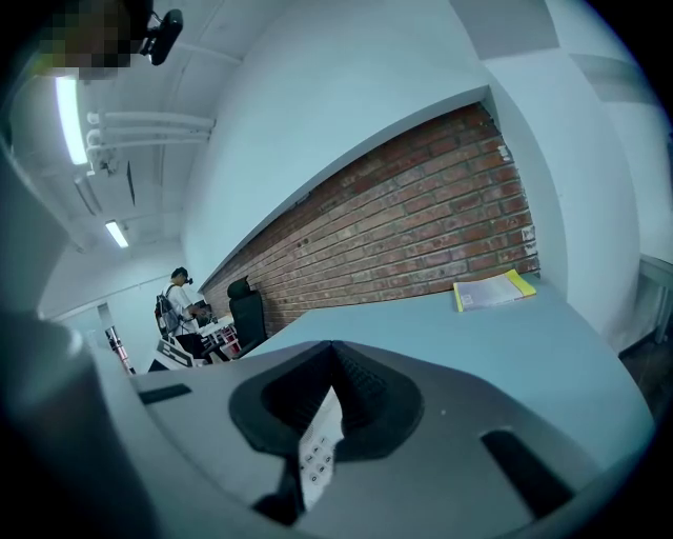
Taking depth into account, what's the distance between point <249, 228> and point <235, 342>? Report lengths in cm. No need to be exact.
157
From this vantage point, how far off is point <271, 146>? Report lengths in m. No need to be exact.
0.74
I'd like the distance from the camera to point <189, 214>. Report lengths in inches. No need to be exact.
85
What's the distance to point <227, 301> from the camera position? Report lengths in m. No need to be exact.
2.22
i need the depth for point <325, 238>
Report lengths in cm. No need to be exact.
87
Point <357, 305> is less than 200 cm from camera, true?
yes
